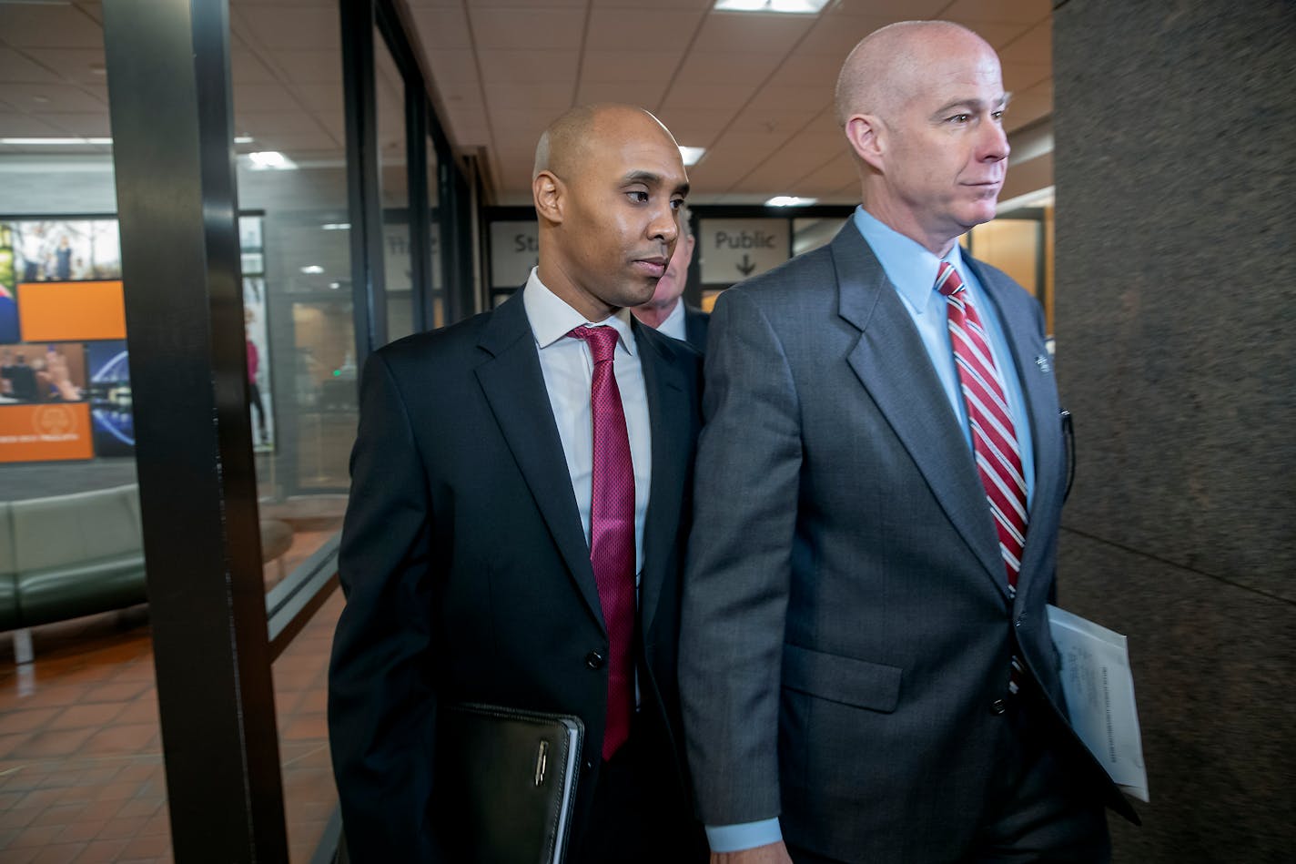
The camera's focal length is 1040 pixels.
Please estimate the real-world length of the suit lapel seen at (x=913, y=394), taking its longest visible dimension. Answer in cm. It's 42.3 cm long.
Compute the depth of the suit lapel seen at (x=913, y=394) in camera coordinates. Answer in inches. I'd say 43.5 in.
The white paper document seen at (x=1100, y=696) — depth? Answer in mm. 1141 mm from the camera.
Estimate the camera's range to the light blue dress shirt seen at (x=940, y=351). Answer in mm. Maybe 1178 mm.
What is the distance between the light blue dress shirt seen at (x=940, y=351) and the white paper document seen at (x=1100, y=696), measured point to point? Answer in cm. 41.9 cm
